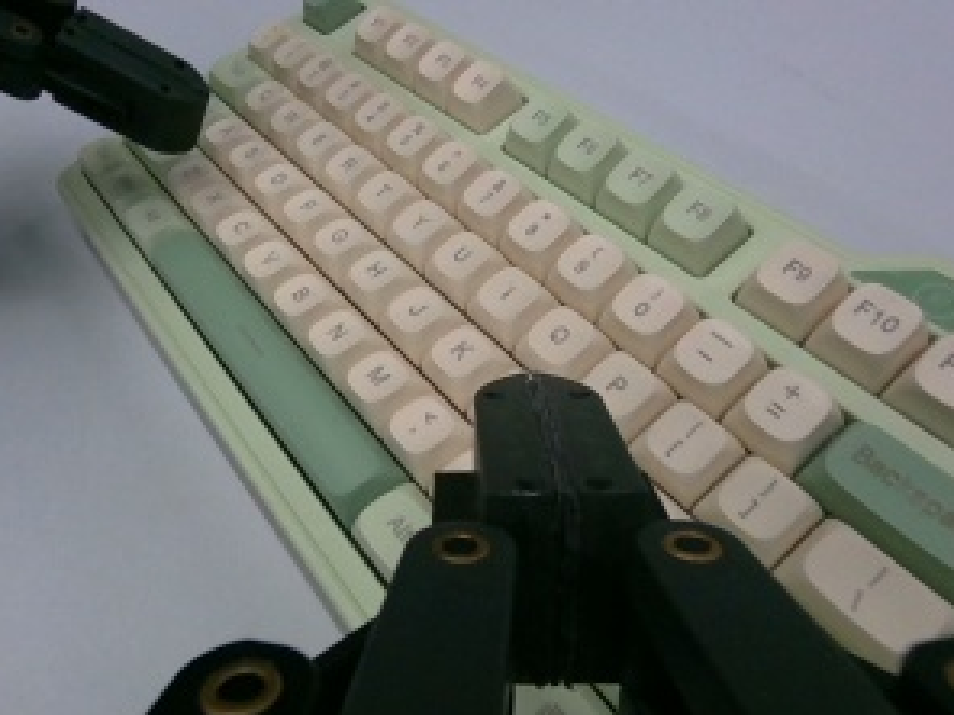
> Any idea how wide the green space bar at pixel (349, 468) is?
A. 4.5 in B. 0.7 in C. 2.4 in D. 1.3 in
B
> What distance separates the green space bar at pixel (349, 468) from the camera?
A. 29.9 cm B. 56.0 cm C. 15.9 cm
C
